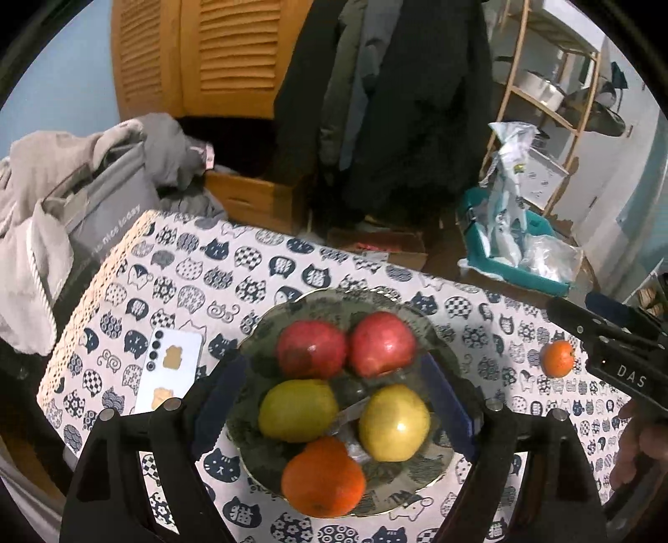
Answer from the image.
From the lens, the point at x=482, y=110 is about 0.380 m away.
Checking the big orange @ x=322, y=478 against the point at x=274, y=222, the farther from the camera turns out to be the point at x=274, y=222.
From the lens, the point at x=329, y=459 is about 0.161 m away.
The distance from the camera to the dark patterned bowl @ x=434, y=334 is 0.268 m.
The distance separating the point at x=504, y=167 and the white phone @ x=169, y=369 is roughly 0.638 m.
